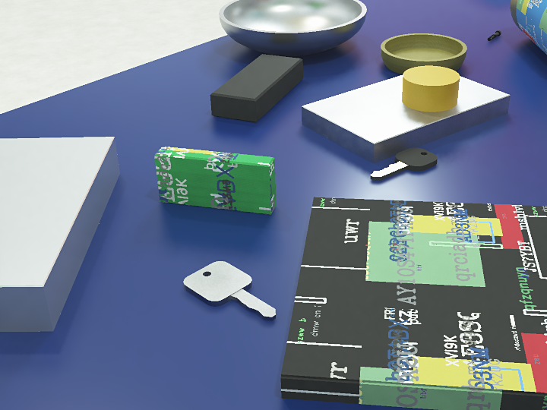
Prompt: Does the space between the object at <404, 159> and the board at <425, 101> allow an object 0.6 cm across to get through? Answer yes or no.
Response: No.

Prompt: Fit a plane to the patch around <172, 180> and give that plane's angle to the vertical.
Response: 0°.

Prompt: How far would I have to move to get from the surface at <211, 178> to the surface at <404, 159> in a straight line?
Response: 12.0 cm.

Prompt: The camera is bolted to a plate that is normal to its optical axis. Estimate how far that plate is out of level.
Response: 60°.

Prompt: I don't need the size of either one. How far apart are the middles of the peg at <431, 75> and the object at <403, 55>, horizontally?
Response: 10.6 cm.

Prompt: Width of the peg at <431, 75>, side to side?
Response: 3.6 cm.

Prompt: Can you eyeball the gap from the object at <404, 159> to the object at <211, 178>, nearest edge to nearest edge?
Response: 6.0 cm.

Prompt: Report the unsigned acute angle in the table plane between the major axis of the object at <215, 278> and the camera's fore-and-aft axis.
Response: 43°.

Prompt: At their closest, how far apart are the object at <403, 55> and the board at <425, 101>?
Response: 0.7 cm.

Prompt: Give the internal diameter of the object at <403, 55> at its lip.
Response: 5.9 cm.

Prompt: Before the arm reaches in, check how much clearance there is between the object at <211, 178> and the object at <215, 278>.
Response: 5.1 cm.

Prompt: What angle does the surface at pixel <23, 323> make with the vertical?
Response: 0°.

